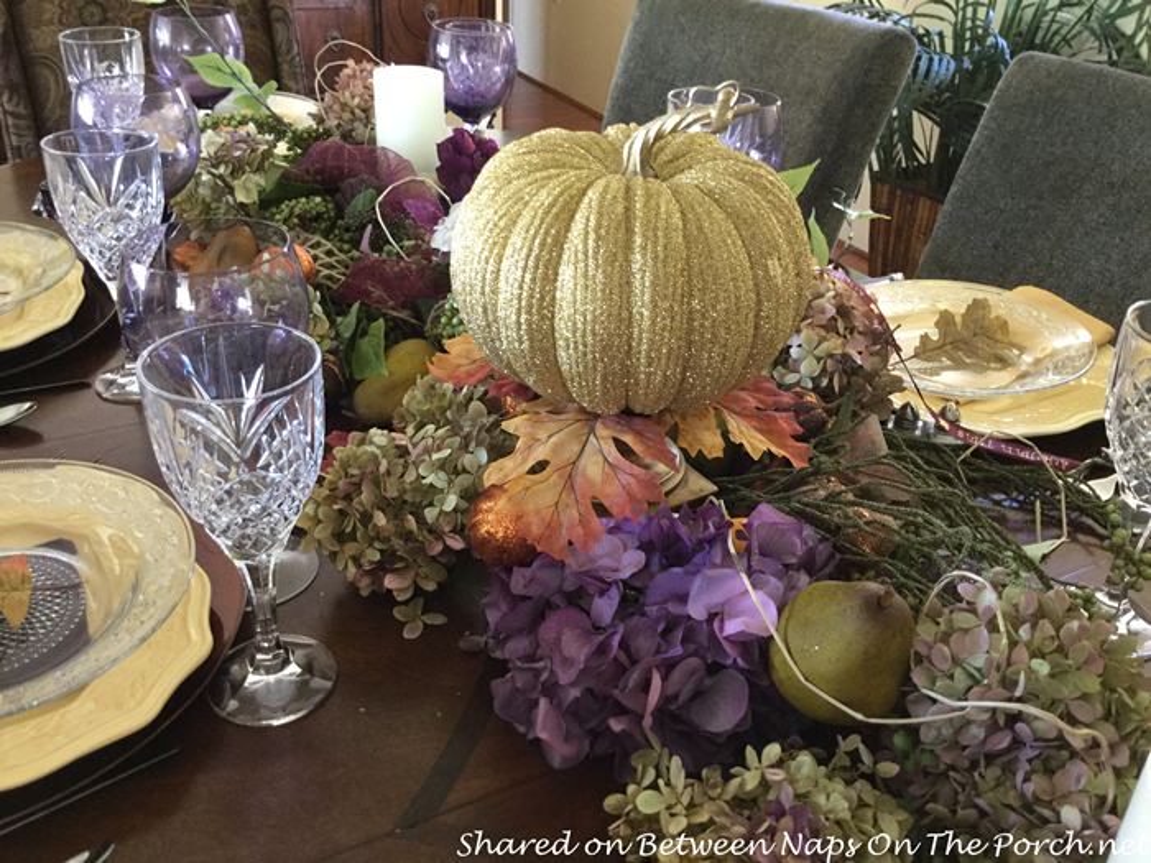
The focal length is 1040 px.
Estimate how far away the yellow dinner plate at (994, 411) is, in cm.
76.9
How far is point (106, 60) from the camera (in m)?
1.30
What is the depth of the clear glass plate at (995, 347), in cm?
84.5
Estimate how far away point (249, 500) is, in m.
0.52
